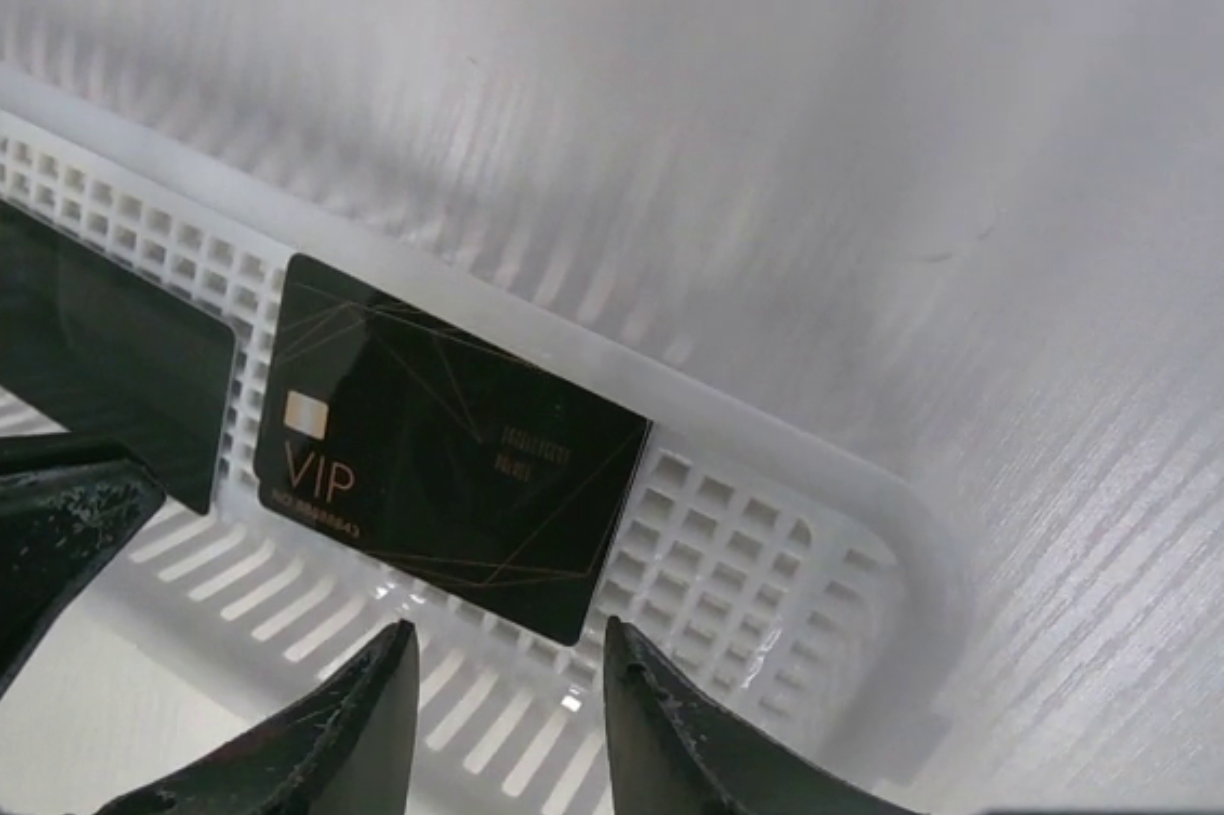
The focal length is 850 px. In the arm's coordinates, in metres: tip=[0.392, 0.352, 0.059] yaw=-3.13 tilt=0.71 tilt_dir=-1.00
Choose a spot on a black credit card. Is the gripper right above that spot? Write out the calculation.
Black credit card: at (418, 444)
Where the gripper would land: (569, 590)
Gap right in the image ≈ -0.035 m
Gap up in the image ≈ 0.027 m
Image right, in the arm's axes = (cos(yaw), sin(yaw)) = (cos(-3.13), sin(-3.13)) = (-1.000, -0.012)
Image up, in the arm's axes = (-sin(yaw), cos(yaw)) = (0.012, -1.000)
Move = gap right × image right + gap up × image up = -0.035 × (-1.000, -0.012) + 0.027 × (0.012, -1.000) = (0.035, -0.027) m
New position = tip + move = (0.392, 0.352) + (0.035, -0.027) = (0.427, 0.325) m
Length of the move = √(0.035² + (-0.027)²) = 0.044 m
Lined up (within 0.02 m)? 0.044 ≥ 0.02, so no
